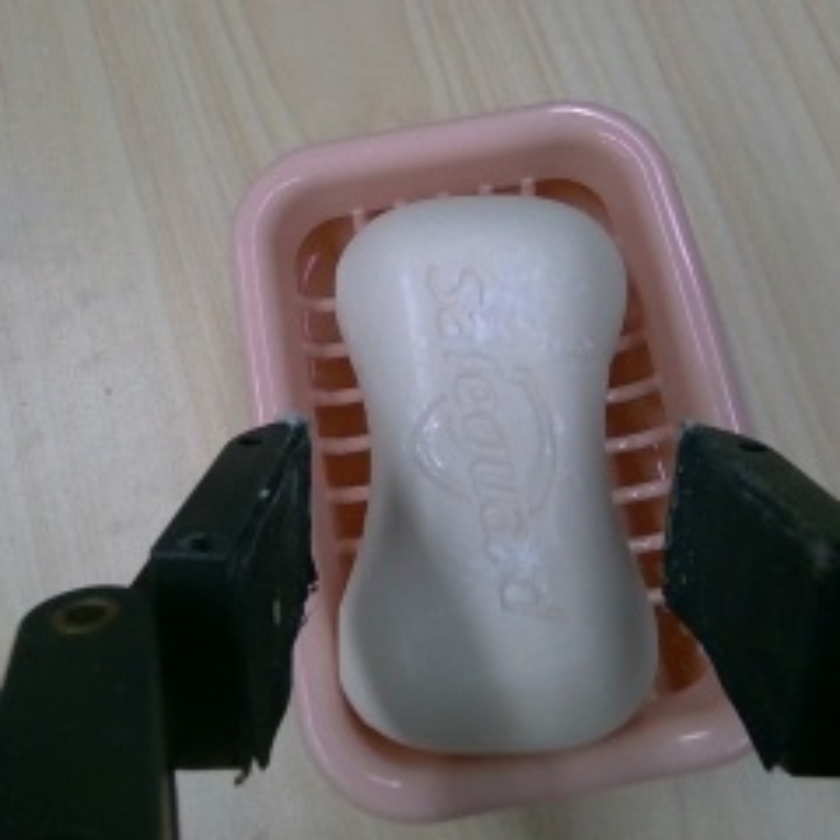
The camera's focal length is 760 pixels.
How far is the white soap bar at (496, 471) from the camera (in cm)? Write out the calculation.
Actual size ~ 9.0 cm
Opposite edges: (494, 197), (499, 750)
Size in pixels = sqrt((499 - 494)**2 + (750 - 197)**2) = 553 px
Distance from the camera = focal length * actual size / size in pixels = 760 * 9.0 / 553 = 12.4 cm
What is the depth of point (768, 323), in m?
0.170
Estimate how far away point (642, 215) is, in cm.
14.3
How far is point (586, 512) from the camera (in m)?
0.116
